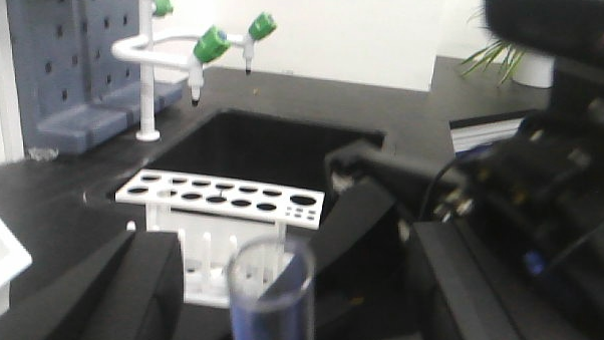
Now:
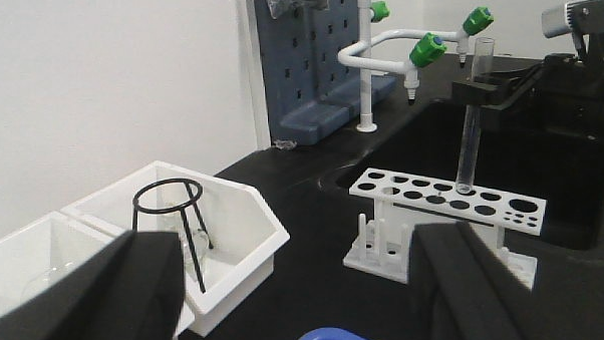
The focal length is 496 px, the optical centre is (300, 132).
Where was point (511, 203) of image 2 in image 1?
[291, 198]
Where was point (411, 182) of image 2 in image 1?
[191, 183]
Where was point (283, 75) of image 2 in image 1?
[42, 69]
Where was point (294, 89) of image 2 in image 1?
[58, 88]
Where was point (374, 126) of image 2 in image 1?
[157, 134]
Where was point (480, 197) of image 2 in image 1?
[262, 194]
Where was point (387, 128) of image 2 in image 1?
[171, 137]
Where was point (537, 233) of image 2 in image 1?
[315, 226]
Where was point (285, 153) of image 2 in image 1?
[43, 165]
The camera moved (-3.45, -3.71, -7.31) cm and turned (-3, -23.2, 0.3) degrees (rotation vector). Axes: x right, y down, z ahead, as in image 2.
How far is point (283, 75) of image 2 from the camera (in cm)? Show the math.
Same point in image 1: (42, 69)
Lens distortion: small
Corrected for the turn = (42, 69) rotated by (3, 23.2, -0.3) degrees = (262, 51)
Shift in y = 51 − 75 = -24 px
Pixels from centre = 51 − 132 = -81 px
Depth = (focal length × move down − pixels from centre × move ahead) / shift = (496 × (-3.71) − (-81) × (-7.31)) / (-24) = (-1840.16 − 592.11) / (-24) = -2432.27 / (-24) = 101.3 cm
